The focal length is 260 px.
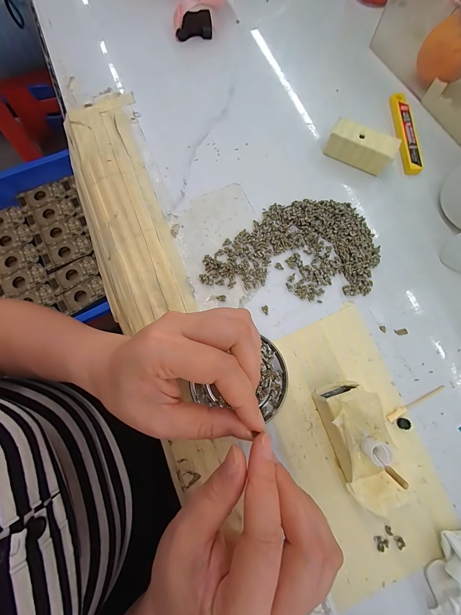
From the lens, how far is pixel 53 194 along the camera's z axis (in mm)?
575

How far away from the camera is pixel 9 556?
160 mm

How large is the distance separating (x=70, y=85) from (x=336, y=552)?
478 mm

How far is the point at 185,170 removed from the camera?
0.892ft

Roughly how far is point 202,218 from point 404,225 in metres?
0.206

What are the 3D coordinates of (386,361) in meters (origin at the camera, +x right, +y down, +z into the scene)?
(0.138, 0.048, 0.226)

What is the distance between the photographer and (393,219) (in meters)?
0.262

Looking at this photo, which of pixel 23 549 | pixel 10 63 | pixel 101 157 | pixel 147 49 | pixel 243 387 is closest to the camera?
pixel 243 387

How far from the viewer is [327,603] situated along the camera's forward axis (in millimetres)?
186

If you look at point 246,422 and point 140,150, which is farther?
point 140,150

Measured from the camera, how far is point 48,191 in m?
0.575

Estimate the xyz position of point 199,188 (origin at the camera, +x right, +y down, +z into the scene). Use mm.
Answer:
(-33, -124, 267)

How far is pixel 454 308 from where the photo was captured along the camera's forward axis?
240 millimetres

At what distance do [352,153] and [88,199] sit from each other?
10.77 inches

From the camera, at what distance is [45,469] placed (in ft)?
0.663

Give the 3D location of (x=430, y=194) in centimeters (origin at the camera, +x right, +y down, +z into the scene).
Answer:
(21.0, -11.9, 27.0)

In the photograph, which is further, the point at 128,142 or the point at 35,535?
the point at 128,142

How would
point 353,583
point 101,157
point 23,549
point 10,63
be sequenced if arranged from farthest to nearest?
point 10,63 > point 101,157 > point 353,583 > point 23,549

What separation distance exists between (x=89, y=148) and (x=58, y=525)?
343mm

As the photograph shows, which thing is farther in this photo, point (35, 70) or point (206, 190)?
point (35, 70)

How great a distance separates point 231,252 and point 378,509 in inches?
8.80

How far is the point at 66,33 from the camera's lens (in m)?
0.327

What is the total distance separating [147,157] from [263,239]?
0.156 m
